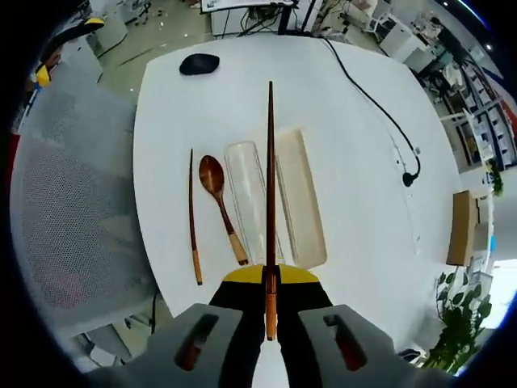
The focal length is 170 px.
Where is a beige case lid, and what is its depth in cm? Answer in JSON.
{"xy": [299, 198], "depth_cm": 28.0}
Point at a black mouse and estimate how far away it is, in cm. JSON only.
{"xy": [199, 63], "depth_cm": 29.7}
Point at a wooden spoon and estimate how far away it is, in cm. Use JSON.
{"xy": [220, 202], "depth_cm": 26.7}
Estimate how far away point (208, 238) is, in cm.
26.1
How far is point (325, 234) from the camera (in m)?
0.288
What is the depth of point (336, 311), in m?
0.054
